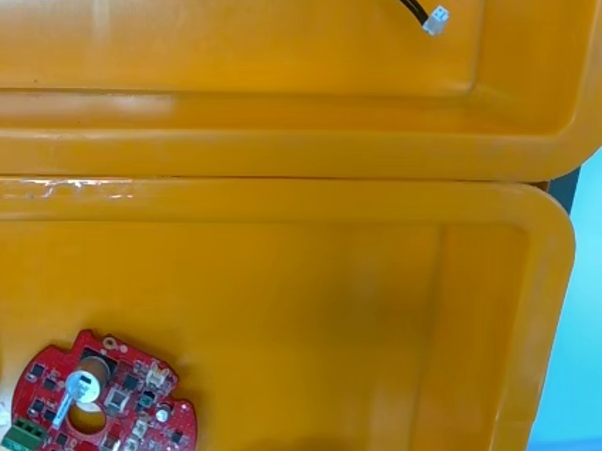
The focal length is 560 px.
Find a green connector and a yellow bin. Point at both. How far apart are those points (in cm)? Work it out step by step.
Green connector: at (23, 437), depth ≈ 26.3 cm
Yellow bin: at (281, 326), depth ≈ 26.6 cm
Gap in the image plane ≈ 13.3 cm
Depth gap = 26.6 - 26.3 = 0.3 cm
Straight-line distance = √(gap in the image plane² + depth gap²) = √(13.3² + 0.3²) = 13.3 cm
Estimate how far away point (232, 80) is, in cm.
22.9
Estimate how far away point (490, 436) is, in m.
0.214
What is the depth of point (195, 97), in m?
0.225
